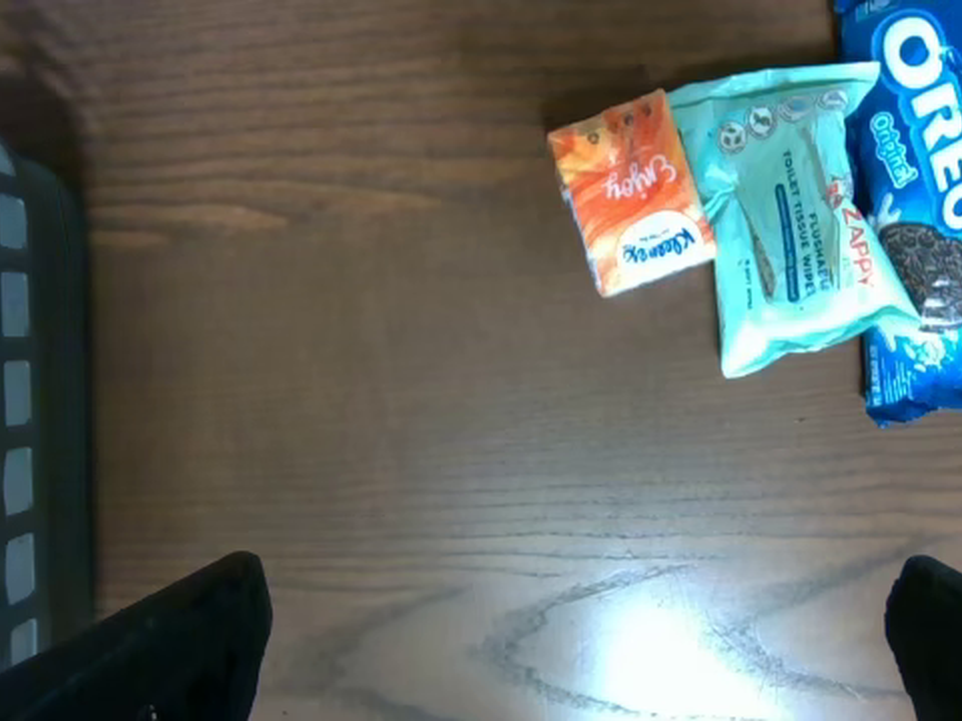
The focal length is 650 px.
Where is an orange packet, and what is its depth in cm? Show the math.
Position in the image: (630, 189)
Edges: (603, 111), (659, 276)
Span in the image = sqrt((659 - 603)^2 + (276 - 111)^2) = 174 px
Physical span ≈ 7.4 cm
Depth = focal length * physical span / span in the image = 650 * 7.4 / 174 = 27.6 cm
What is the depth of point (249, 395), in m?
0.315
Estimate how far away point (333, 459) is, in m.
0.313
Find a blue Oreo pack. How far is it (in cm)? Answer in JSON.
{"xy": [936, 363], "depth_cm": 26.6}
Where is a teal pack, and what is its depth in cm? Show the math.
Position in the image: (806, 281)
Edges: (771, 70), (825, 345)
Span in the image = sqrt((825 - 771)^2 + (345 - 70)^2) = 280 px
Physical span ≈ 11.6 cm
Depth = focal length * physical span / span in the image = 650 * 11.6 / 280 = 26.9 cm
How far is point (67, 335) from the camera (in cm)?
30.2
